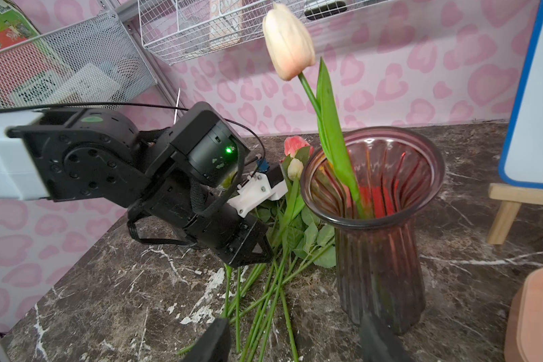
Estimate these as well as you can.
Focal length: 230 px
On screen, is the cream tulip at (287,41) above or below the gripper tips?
Above
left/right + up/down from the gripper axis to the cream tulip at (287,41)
Left 0.4 centimetres, up 11.0 centimetres
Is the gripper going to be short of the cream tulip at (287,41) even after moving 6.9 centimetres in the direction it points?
Yep
